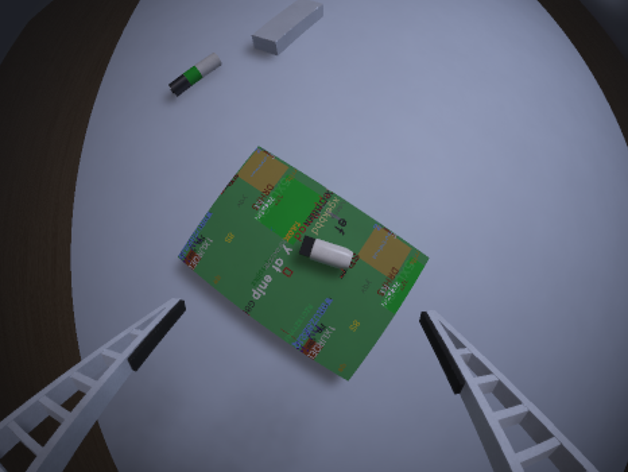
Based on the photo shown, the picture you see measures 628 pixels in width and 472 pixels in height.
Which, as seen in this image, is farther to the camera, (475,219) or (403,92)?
(403,92)

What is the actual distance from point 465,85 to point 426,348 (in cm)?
32.3

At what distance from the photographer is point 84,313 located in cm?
23.7

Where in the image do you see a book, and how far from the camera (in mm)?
[291, 283], 218 mm

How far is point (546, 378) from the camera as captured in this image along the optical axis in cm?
21.0

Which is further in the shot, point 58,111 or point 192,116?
point 58,111

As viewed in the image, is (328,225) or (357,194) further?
(357,194)

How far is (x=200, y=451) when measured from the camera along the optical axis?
0.21 meters

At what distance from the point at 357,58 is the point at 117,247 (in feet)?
1.19

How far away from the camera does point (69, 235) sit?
34.83 inches

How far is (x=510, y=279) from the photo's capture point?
9.21 inches

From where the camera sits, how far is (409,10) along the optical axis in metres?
0.30

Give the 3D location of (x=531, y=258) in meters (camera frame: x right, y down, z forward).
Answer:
(0.248, 0.025, 0.237)

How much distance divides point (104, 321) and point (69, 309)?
1070mm

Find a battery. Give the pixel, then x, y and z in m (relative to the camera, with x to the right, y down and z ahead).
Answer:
(194,74), at (-0.147, -0.196, 0.266)

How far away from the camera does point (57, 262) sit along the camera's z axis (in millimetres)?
865

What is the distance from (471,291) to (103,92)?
0.57 meters

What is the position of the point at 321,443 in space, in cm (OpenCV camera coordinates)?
(0.6, 20.4, 21.2)

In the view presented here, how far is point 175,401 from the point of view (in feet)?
0.72

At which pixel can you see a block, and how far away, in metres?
[287, 26], 0.267 metres

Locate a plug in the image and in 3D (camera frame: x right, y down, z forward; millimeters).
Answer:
(326, 252), at (10, 13, 205)
